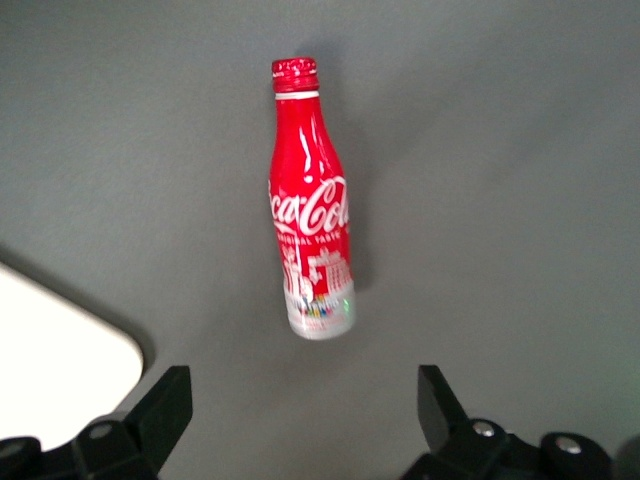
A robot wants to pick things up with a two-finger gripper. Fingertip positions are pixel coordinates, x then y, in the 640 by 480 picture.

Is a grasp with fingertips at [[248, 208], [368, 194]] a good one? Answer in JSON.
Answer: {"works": true}

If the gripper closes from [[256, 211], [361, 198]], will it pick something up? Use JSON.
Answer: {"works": true}

